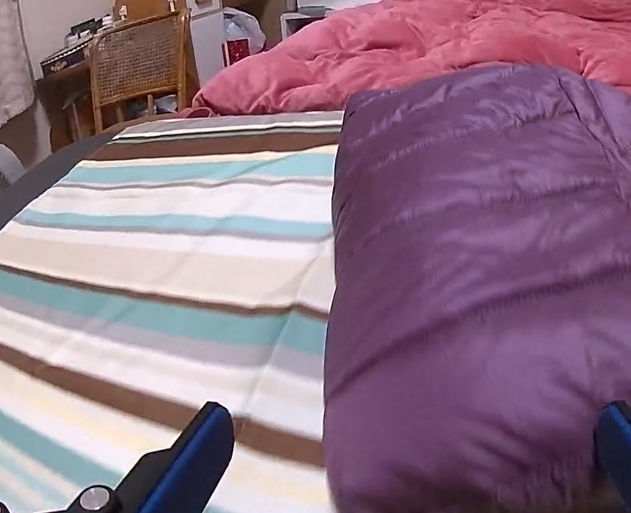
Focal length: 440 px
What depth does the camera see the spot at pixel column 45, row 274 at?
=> 0.358 metres.
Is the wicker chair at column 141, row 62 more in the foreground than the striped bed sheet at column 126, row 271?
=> No.
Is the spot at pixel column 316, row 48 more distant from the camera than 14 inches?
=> Yes.
